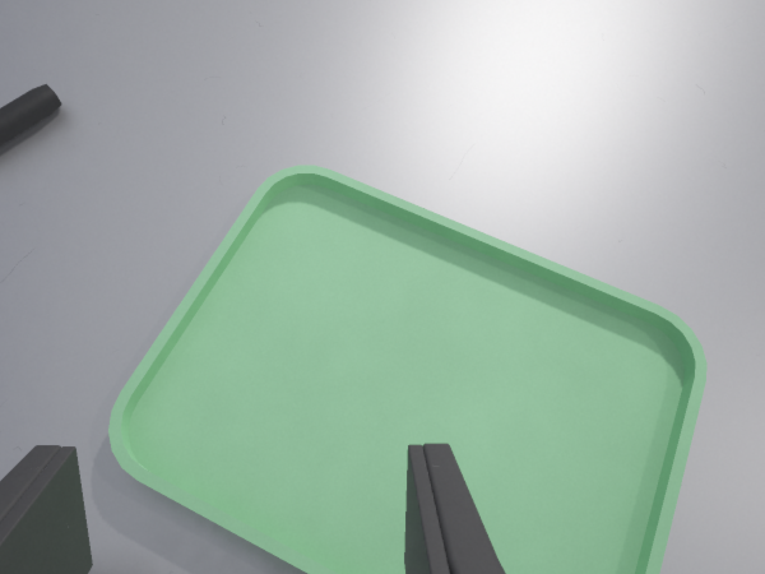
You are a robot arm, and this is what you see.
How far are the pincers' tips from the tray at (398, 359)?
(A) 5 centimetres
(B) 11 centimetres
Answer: B
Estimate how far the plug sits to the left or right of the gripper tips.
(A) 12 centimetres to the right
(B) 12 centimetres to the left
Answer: B
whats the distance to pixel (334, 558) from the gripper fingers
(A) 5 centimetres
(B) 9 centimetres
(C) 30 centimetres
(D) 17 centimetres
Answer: B
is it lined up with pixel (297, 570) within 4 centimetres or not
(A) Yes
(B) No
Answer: B
